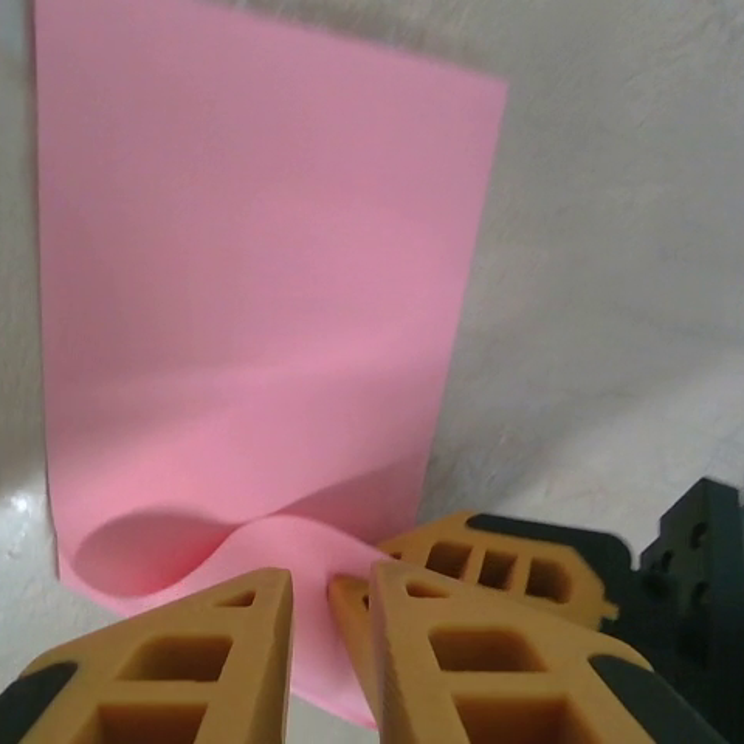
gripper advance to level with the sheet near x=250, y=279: 4.4 centimeters
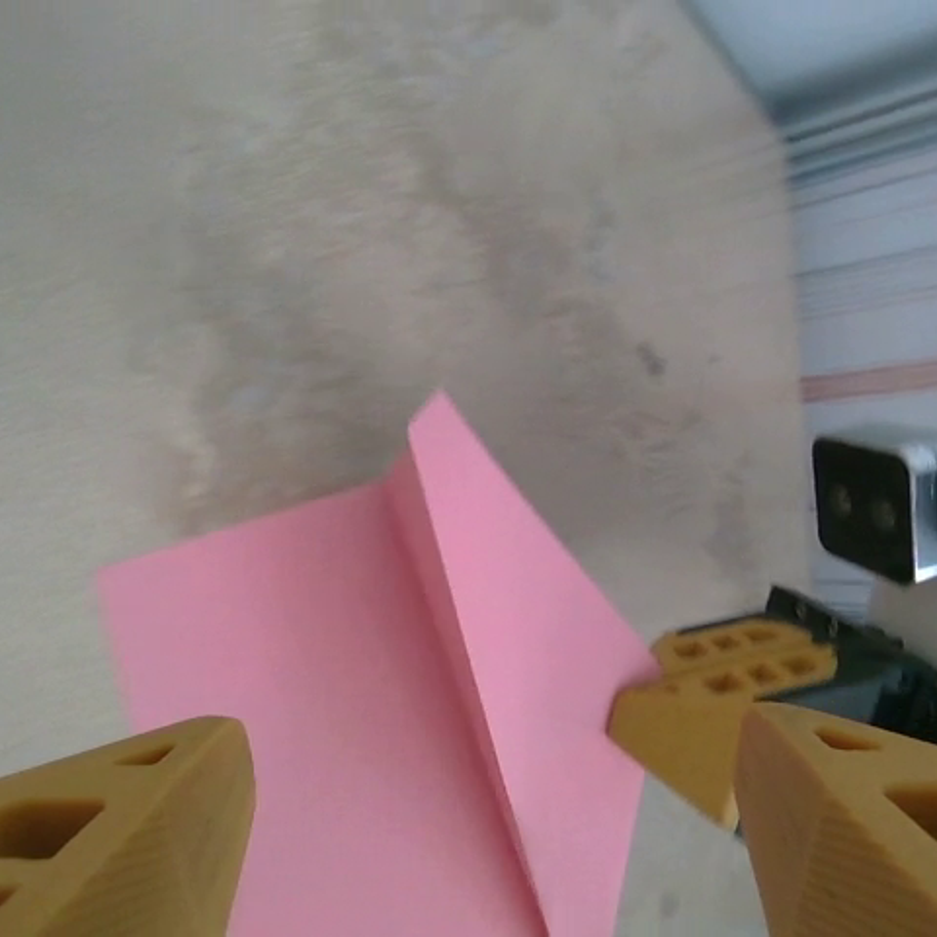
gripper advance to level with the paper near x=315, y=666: 11.2 centimeters
